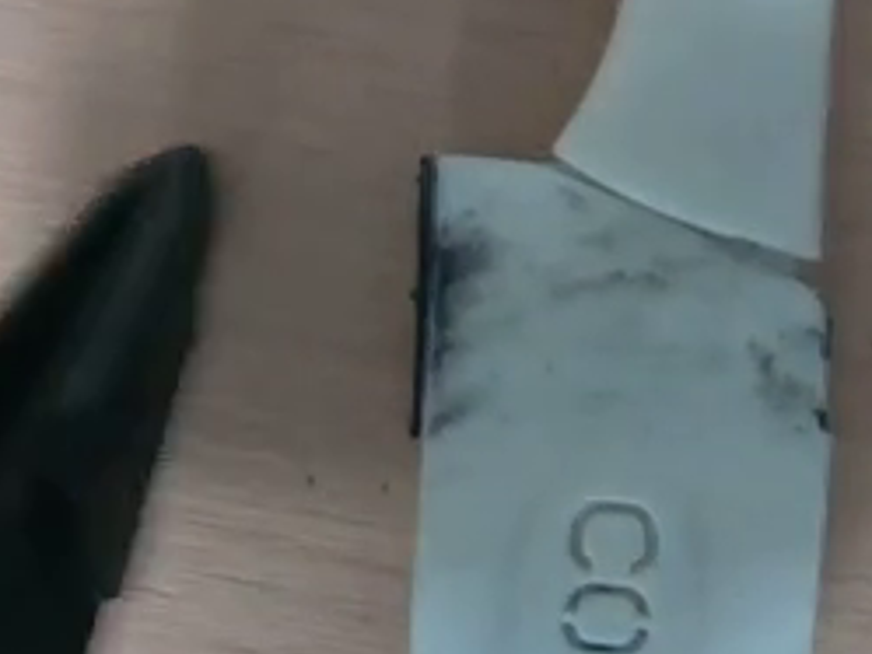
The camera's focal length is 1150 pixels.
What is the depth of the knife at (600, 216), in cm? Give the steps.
Physical size ≈ 4.6 cm
Endpoints: (423, 205), (821, 231)
Size in the image = sqrt((821 - 423)^2 + (231 - 205)^2) = 399 px
Depth = focal length * physical size / size in the image = 1150 * 4.6 / 399 = 13.3 cm
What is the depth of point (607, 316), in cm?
13.0
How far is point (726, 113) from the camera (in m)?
0.130
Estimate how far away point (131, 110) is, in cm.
14.1
